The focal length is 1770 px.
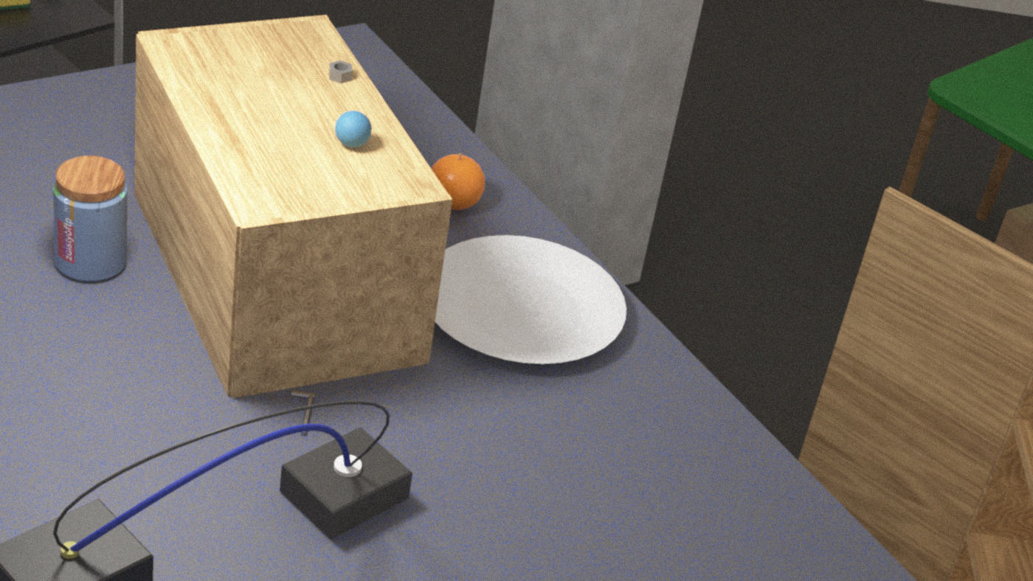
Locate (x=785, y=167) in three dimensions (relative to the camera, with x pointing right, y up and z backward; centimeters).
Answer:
(62.1, 28.5, -409.3)

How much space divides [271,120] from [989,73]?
2.09m

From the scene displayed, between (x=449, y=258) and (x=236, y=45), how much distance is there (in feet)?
1.17

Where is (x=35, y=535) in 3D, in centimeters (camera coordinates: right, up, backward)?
(-42.6, -21.7, -156.9)

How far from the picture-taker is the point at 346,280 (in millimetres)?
1877

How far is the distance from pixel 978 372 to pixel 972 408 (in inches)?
2.57

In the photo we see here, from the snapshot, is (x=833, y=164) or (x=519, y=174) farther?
(x=833, y=164)

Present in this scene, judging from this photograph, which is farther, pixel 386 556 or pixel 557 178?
pixel 557 178

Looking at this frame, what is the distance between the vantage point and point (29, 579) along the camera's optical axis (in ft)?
5.01

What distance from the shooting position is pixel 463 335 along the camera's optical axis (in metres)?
2.03

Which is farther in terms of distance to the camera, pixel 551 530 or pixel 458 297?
pixel 458 297

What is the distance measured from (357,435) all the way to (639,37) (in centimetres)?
156.8

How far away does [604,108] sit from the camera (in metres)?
3.35

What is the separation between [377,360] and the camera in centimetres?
196.9

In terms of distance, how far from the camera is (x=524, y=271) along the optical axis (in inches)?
85.16

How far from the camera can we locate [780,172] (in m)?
4.07

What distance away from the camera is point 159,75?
198.4cm
